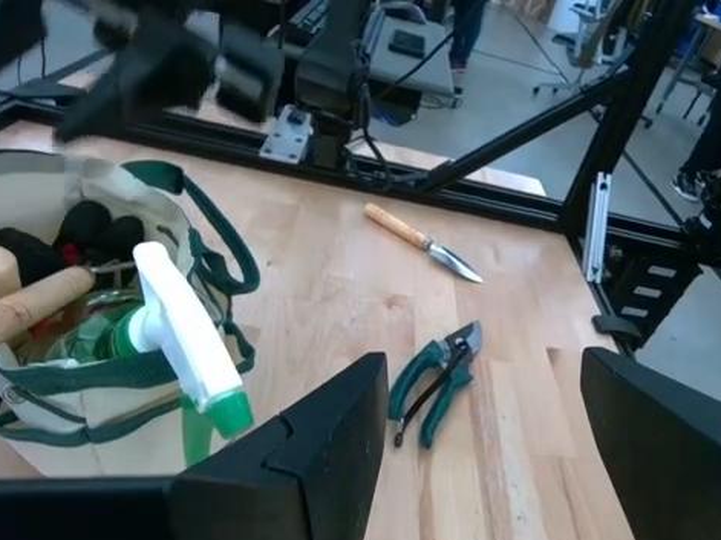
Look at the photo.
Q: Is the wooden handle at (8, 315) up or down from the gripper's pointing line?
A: down
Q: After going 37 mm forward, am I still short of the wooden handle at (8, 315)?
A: yes
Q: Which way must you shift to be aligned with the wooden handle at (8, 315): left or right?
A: left
